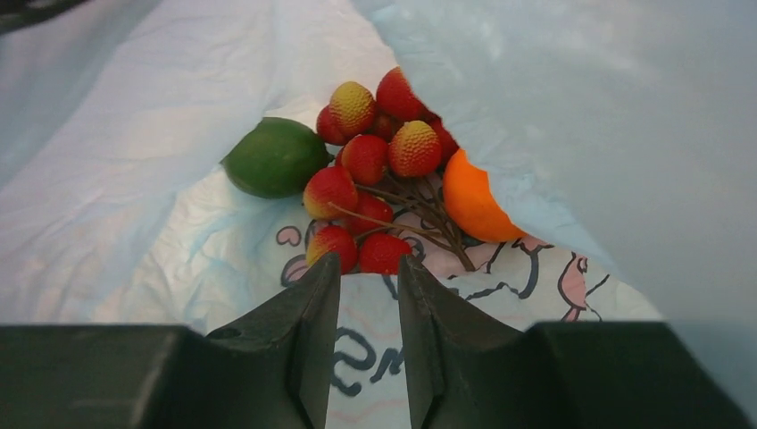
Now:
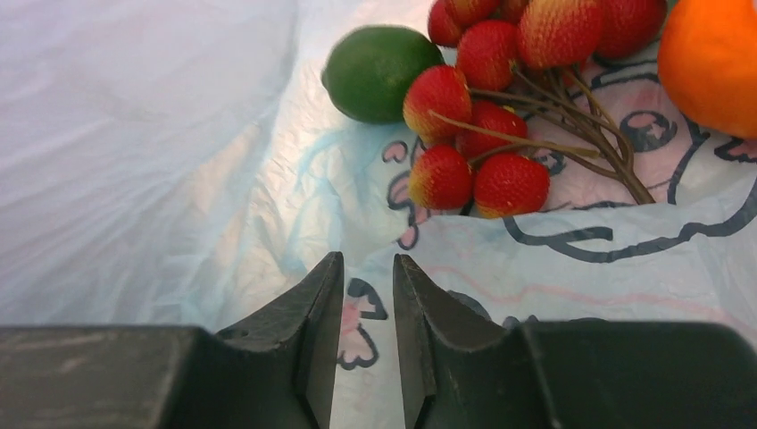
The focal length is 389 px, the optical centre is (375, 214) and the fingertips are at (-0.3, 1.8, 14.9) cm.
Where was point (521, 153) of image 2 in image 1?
[390, 233]
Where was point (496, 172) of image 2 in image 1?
[376, 248]
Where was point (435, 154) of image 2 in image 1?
[330, 233]
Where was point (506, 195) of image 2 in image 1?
[384, 264]
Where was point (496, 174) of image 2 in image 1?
[376, 249]
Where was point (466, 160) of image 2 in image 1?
[352, 237]
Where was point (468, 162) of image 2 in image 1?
[354, 238]
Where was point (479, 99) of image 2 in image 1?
[361, 192]
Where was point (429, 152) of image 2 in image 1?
[325, 231]
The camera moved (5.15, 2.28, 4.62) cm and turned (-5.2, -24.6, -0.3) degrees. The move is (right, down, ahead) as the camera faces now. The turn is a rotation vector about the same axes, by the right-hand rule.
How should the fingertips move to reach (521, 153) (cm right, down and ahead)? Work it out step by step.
In image 1: (390, 233)
Lens distortion: small
Without the rotation = (390, 233) rotated by (5.2, 24.6, 0.3) degrees = (572, 198)
Shift in x = 572 − 521 = 51 px
Pixels from centre = 572 − 375 = 197 px
Depth = (focal length × move right − pixels from centre × move ahead) ÷ shift = (389 × 5.15 − 197 × 4.62) ÷ 51 = (2003.35 − 910.14) ÷ 51 = 1093.21 ÷ 51 = 21.4 cm
Right of the camera = (x − centre x) × depth ÷ focal length = (521 − 375) × 21.4 ÷ 389 = 8.0 cm
Down from the camera = (y − centre y) × depth ÷ focal length = (153 − 214) × 21.4 ÷ 389 = -3.4 cm
Offset = (right, down, depth) − fingertips = (8.0, -3.4, 21.4) − (-0.3, 1.8, 14.9) = (8.3, -5.2, 6.5) cm
Would the fingertips close on that exact spot? no
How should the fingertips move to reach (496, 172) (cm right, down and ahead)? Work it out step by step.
In image 1: (376, 248)
Lens distortion: small
Without the rotation = (376, 248) rotated by (5.2, 24.6, 0.3) degrees = (554, 214)
Shift in x = 554 − 496 = 58 px
Pixels from centre = 554 − 375 = 179 px
Depth = (focal length × move right − pixels from centre × move ahead) ÷ shift = (389 × 5.15 − 179 × 4.62) ÷ 58 = (2003.35 − 826.98) ÷ 58 = 1176.37 ÷ 58 = 20.3 cm
Right of the camera = (x − centre x) × depth ÷ focal length = (496 − 375) × 20.3 ÷ 389 = 6.3 cm
Down from the camera = (y − centre y) × depth ÷ focal length = (172 − 214) × 20.3 ÷ 389 = -2.2 cm
Offset = (right, down, depth) − fingertips = (6.3, -2.2, 20.3) − (-0.3, 1.8, 14.9) = (6.6, -4.0, 5.4) cm
Would the fingertips close on that exact spot? no
